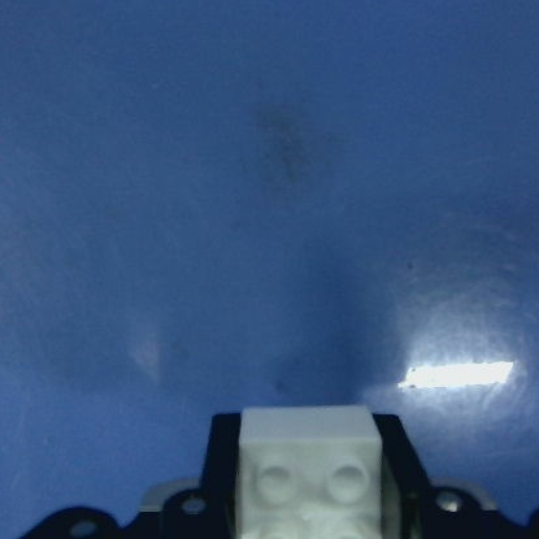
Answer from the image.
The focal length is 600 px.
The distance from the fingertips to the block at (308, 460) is 3 cm.
